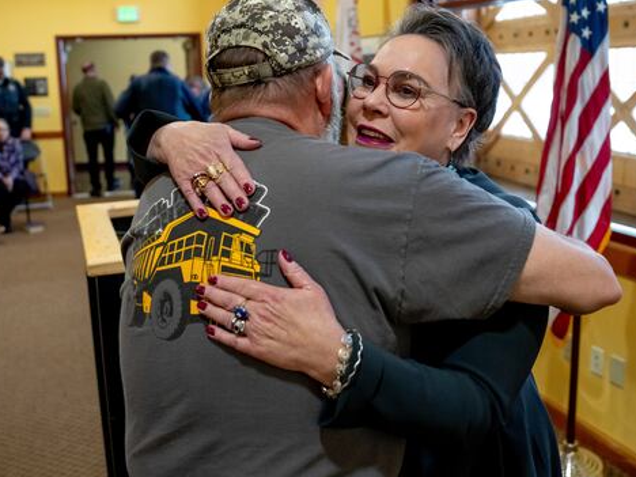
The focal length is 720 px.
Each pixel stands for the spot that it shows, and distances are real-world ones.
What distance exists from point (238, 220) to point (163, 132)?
1.00 ft

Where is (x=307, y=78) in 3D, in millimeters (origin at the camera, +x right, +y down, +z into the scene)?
(-14, -212, 946)

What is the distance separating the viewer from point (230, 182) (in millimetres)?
883

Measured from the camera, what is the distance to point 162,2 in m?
8.90

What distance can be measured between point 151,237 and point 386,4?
398 cm

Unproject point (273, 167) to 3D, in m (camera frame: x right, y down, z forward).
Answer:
(-0.05, -0.09, 0.89)

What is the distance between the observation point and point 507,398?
924mm

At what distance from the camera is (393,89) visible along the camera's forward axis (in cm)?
120

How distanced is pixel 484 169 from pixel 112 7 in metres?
6.08

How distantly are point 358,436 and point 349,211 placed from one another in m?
0.28

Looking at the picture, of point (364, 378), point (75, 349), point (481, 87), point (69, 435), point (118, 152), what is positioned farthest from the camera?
point (118, 152)

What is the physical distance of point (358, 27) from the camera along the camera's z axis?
440cm

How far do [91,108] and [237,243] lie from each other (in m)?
8.43

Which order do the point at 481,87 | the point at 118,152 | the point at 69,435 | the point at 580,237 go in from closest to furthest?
the point at 481,87
the point at 580,237
the point at 69,435
the point at 118,152

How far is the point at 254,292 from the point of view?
85 centimetres

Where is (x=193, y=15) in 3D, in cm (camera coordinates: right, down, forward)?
(-157, -282, 903)

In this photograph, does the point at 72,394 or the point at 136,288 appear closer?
the point at 136,288

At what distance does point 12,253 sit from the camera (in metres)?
6.20

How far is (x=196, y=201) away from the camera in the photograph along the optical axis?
36.0 inches

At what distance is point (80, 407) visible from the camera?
3.31m

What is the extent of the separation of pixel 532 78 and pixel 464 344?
10.6 feet

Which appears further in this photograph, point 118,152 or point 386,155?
point 118,152

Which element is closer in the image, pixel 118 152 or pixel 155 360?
pixel 155 360
